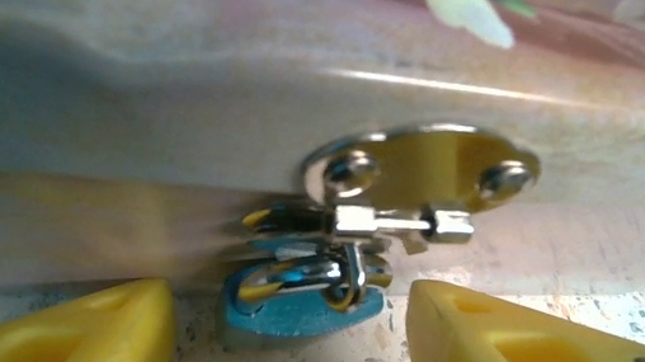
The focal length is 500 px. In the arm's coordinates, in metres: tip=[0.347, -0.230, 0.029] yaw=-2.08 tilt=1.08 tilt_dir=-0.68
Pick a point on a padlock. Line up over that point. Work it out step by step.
Padlock: at (302, 295)
Where the gripper would land: (289, 305)
Error right in the image ~ 0.002 m
Error up in the image ~ 0.001 m
Image right, in the arm's axes = (cos(yaw), sin(yaw)) = (cos(-2.08), sin(-2.08)) = (-0.487, -0.873)
Image up, in the arm's axes = (-sin(yaw), cos(yaw)) = (0.873, -0.487)
Move = error right * image right + error up * image up = 0.002 * (-0.487, -0.873) + 0.001 * (0.873, -0.487) = (0.000, -0.002) m
New position = tip + move = (0.347, -0.230) + (0.000, -0.002) = (0.347, -0.232) m
Distance to move = sqrt(0.000**2 + (-0.002)**2) = 0.002 m
Lined up before the move (within 0.02 m)? 0.002 < 0.02, so yes
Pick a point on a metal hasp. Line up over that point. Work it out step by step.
Metal hasp: at (423, 182)
Where the gripper would land: (289, 305)
Error right in the image ~ 0.005 m
Error up in the image ~ 0.006 m
Image right, in the arm's axes = (cos(yaw), sin(yaw)) = (cos(-2.08), sin(-2.08)) = (-0.487, -0.873)
Image up, in the arm's axes = (-sin(yaw), cos(yaw)) = (0.873, -0.487)
Move = error right * image right + error up * image up = 0.005 * (-0.487, -0.873) + 0.006 * (0.873, -0.487) = (0.003, -0.007) m
New position = tip + move = (0.347, -0.230) + (0.003, -0.007) = (0.350, -0.237) m
Distance to move = sqrt(0.003**2 + (-0.007)**2) = 0.008 m
Lined up before the move (within 0.02 m)? 0.008 < 0.02, so yes
